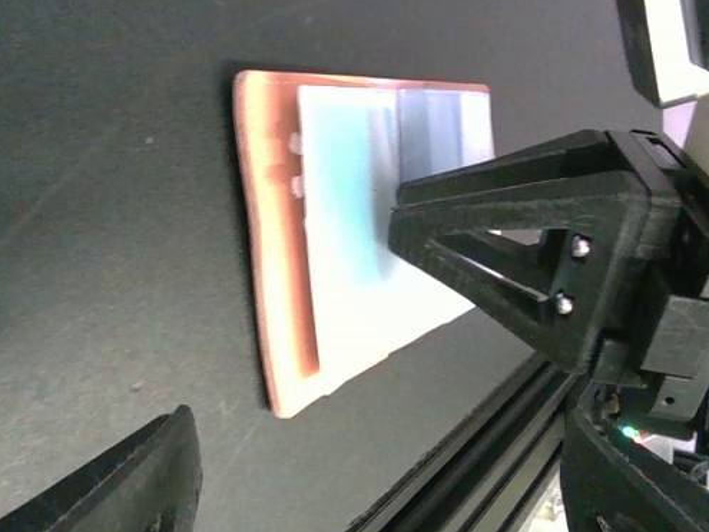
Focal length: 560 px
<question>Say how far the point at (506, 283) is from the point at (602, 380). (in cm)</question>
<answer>4.4</answer>
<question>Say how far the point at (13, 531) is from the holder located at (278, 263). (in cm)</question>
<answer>11.3</answer>
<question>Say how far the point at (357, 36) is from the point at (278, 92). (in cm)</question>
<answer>5.1</answer>
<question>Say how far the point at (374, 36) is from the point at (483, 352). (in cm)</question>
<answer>16.7</answer>
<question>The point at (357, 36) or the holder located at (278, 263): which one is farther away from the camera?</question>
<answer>point at (357, 36)</answer>
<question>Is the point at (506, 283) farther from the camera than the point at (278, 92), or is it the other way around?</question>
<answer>point at (506, 283)</answer>
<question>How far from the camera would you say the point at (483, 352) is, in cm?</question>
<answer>29.2</answer>
